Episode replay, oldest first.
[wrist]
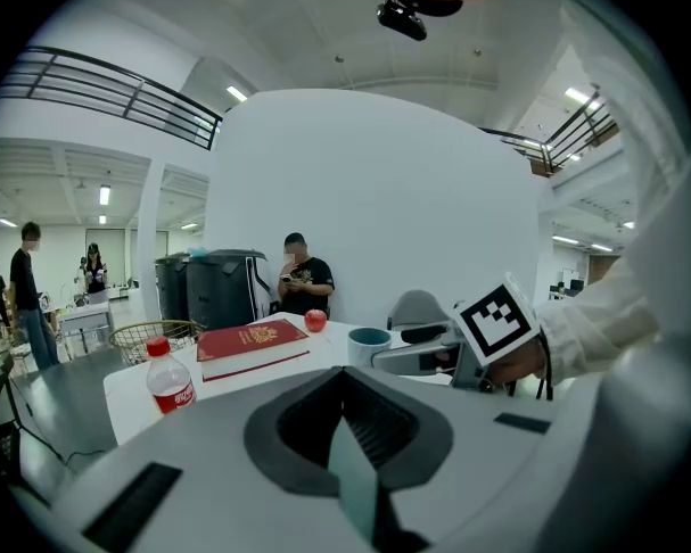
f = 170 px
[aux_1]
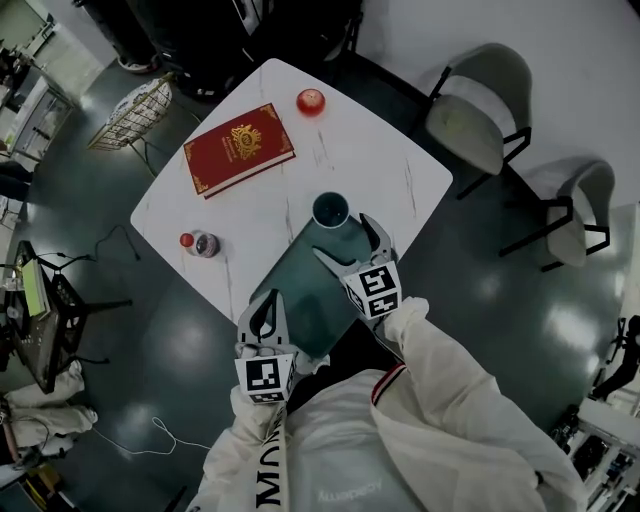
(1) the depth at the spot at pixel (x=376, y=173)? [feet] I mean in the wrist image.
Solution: 4.5 ft.
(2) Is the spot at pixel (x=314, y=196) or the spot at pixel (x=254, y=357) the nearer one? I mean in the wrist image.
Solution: The spot at pixel (x=254, y=357).
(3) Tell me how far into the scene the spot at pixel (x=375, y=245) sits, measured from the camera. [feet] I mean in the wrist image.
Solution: 4.7 ft.
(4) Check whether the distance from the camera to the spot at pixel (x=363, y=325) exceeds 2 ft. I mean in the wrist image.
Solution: Yep.
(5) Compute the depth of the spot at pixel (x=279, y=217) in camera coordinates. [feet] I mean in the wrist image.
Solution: 5.5 ft.
